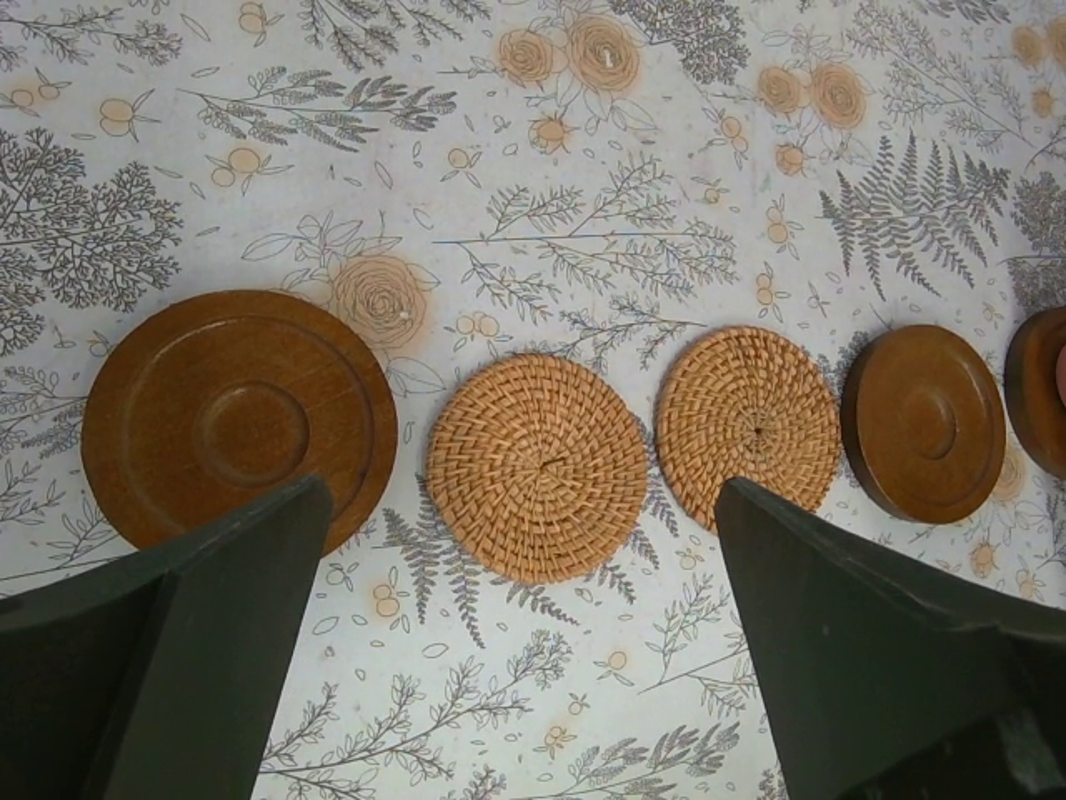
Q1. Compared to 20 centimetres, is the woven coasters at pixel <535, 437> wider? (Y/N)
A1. N

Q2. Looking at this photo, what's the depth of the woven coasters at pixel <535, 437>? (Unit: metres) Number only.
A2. 0.282

